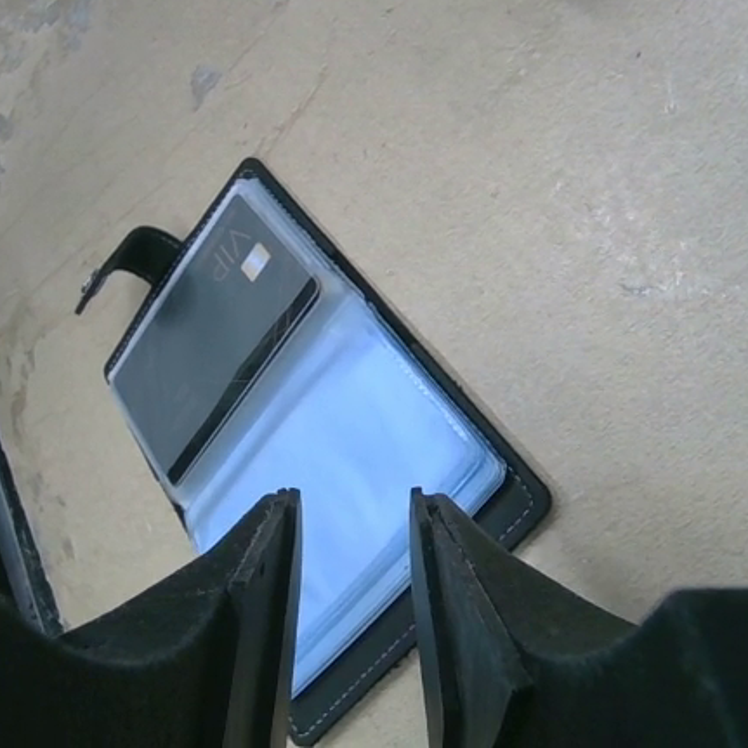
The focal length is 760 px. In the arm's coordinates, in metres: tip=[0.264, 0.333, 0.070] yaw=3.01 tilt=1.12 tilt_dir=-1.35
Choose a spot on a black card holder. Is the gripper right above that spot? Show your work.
Black card holder: pixel (150, 252)
Where the gripper would land: (473, 478)
Offset right in the image ≈ -0.137 m
Offset up in the image ≈ 0.087 m
Image right, in the arm's axes = (cos(yaw), sin(yaw)) = (cos(3.01), sin(3.01)) = (-0.991, 0.131)
Image up, in the arm's axes = (-sin(yaw), cos(yaw)) = (-0.131, -0.991)
Move = offset right × image right + offset up × image up = -0.137 × (-0.991, 0.131) + 0.087 × (-0.131, -0.991) = (0.124, -0.104) m
Goal = tip + move = (0.264, 0.333) + (0.124, -0.104) = (0.388, 0.229) m
Distance to move = √(0.124² + (-0.104)²) = 0.162 m
Lined up (within 0.02 m)? 0.162 ≥ 0.02, so no
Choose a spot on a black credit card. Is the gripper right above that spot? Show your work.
Black credit card: pixel (236, 301)
Where the gripper would land: (473, 478)
Offset right in the image ≈ -0.083 m
Offset up in the image ≈ 0.058 m
Image right, in the arm's axes = (cos(yaw), sin(yaw)) = (cos(3.01), sin(3.01)) = (-0.991, 0.131)
Image up, in the arm's axes = (-sin(yaw), cos(yaw)) = (-0.131, -0.991)
Move = offset right × image right + offset up × image up = -0.083 × (-0.991, 0.131) + 0.058 × (-0.131, -0.991) = (0.075, -0.068) m
Goal = tip + move = (0.264, 0.333) + (0.075, -0.068) = (0.339, 0.265) m
Distance to move = √(0.075² + (-0.068)²) = 0.101 m
Lined up (within 0.02 m)? 0.101 ≥ 0.02, so no
